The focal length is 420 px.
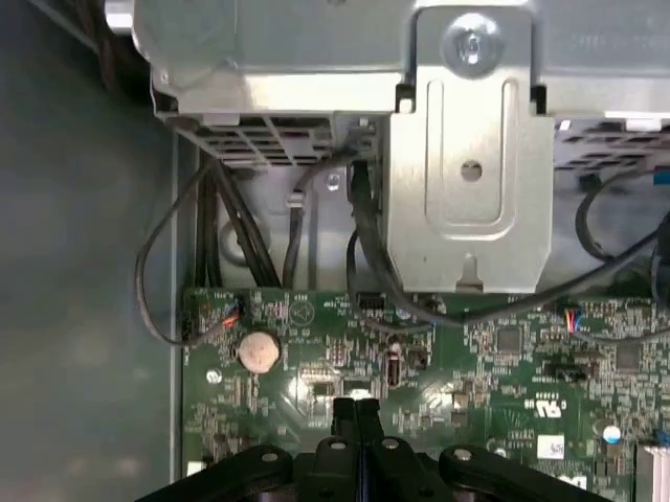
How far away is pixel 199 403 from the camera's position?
20.9cm

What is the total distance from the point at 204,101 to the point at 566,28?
11.0 centimetres

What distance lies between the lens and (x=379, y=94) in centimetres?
12.4

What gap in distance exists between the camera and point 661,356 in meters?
0.200

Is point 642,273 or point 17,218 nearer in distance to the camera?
point 17,218

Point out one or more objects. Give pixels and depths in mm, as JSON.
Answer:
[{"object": "coin battery", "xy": [260, 352], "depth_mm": 202}, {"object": "metal drive cage", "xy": [471, 157], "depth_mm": 122}]

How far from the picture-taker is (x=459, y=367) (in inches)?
8.04

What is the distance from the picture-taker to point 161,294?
0.624 ft

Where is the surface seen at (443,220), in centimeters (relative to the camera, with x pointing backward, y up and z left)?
(-12.2, 1.0, -3.3)

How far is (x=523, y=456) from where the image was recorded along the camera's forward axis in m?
0.204

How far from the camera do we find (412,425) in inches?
8.09

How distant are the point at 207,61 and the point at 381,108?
0.055 metres

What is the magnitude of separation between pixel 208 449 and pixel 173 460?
17 mm

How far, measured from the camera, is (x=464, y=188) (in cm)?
12.2

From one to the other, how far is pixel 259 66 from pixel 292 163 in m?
0.080

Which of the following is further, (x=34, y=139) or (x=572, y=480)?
(x=572, y=480)

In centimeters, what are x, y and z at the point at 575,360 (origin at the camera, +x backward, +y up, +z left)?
(-20.2, -5.1, -11.9)

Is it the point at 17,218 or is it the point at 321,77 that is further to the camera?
the point at 321,77
